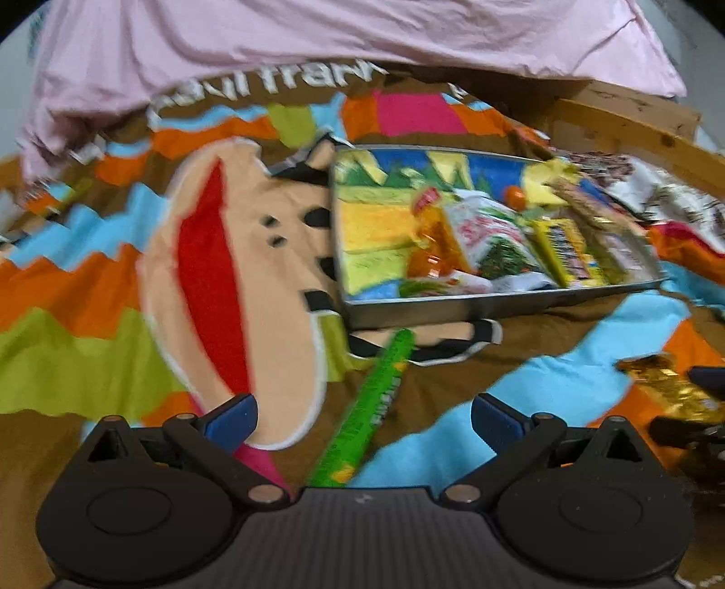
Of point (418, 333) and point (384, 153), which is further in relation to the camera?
point (384, 153)

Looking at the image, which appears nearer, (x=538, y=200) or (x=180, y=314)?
(x=180, y=314)

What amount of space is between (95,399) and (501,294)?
0.917 feet

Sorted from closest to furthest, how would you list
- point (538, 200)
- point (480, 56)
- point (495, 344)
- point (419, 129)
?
1. point (495, 344)
2. point (538, 200)
3. point (419, 129)
4. point (480, 56)

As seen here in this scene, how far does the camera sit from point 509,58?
1.569 ft

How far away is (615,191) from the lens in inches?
16.22

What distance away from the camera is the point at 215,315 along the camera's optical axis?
8.74 inches

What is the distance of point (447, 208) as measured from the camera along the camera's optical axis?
35.5 centimetres

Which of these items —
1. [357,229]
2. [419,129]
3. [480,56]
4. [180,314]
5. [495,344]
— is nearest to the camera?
[180,314]

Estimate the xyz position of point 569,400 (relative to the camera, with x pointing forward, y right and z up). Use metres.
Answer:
(0.184, 0.133, -0.055)

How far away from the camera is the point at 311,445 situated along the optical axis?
0.554ft

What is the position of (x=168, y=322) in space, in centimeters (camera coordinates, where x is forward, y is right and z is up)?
(19.9, -13.2, -0.5)

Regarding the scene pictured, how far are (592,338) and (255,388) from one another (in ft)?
0.842

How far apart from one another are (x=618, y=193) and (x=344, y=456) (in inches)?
22.15

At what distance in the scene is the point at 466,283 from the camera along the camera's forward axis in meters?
0.233

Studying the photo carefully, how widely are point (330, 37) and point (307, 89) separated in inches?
6.59

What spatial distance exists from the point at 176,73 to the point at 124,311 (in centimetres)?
53.5

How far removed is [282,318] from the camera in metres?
0.233

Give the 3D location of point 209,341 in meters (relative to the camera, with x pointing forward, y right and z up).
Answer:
(0.206, -0.103, -0.018)

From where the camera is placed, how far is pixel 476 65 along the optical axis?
1.612 feet

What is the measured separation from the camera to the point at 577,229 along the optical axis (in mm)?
310

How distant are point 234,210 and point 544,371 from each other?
0.950ft

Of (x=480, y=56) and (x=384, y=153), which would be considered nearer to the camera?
(x=384, y=153)
